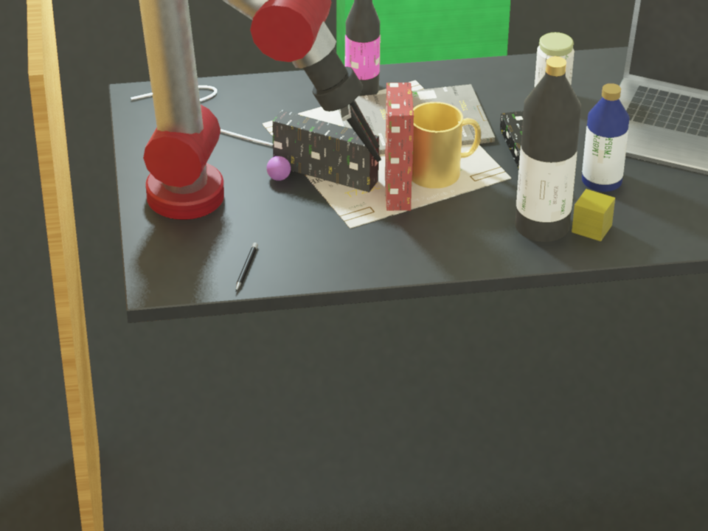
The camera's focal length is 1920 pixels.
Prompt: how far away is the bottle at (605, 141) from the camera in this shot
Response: about 3.10 metres

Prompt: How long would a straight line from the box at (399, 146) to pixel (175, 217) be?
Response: about 0.38 metres

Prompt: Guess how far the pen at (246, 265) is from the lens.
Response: about 2.99 metres

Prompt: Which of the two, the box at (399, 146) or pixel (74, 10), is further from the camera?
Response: pixel (74, 10)

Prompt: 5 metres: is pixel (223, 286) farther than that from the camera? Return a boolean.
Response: false

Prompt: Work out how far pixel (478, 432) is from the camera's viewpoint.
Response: about 4.01 metres

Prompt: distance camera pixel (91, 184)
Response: about 4.69 metres

